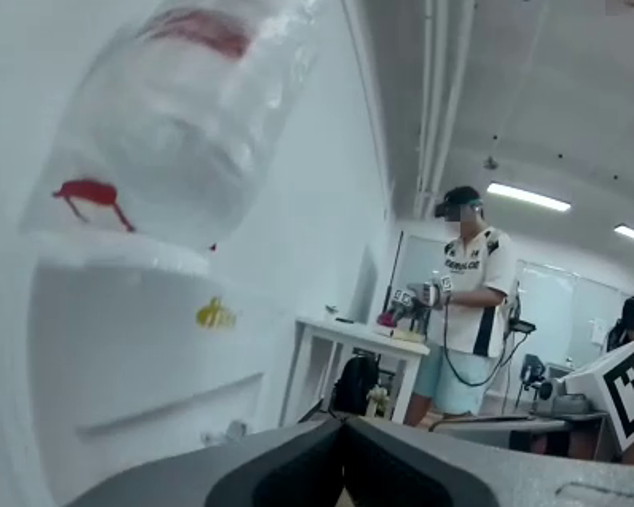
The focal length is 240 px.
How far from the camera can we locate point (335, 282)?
1.595m

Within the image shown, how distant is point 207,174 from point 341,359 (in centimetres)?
203.7

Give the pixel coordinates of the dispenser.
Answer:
[139, 364]

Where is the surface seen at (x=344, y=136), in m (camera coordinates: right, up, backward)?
(0.148, 0.677, -1.332)

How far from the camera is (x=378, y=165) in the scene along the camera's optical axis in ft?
7.079

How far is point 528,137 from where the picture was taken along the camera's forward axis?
8.744 ft

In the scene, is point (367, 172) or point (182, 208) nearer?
point (182, 208)

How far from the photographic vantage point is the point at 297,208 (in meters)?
0.995

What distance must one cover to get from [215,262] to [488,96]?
3683mm

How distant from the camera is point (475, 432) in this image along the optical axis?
0.377 feet

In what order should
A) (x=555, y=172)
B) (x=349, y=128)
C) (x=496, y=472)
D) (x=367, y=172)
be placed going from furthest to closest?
(x=555, y=172) → (x=367, y=172) → (x=349, y=128) → (x=496, y=472)

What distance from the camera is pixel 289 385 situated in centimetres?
108.4

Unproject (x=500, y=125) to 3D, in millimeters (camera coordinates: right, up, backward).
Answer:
(2544, 1963, -2723)

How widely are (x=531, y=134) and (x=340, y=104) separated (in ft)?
11.184

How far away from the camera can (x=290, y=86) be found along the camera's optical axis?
316 millimetres

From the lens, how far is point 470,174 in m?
3.589

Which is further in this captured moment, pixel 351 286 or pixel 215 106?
pixel 351 286

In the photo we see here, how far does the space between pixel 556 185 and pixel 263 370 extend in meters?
4.938
